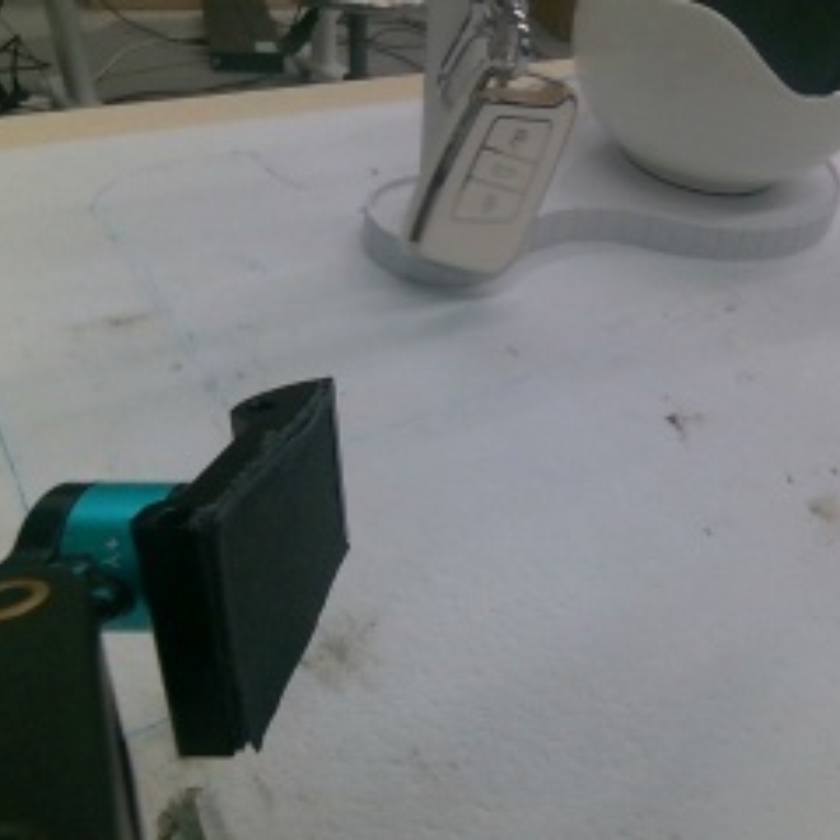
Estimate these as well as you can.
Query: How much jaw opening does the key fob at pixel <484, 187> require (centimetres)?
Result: Close to 3.8 cm.
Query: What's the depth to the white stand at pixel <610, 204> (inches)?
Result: Maybe 12.4 in.
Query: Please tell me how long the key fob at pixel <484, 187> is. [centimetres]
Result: It measures roughly 6.8 cm.
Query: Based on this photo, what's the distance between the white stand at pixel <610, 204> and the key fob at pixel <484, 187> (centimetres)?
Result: It's about 8.1 cm.
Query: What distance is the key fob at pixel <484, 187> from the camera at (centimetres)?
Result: 25.2 cm from the camera.
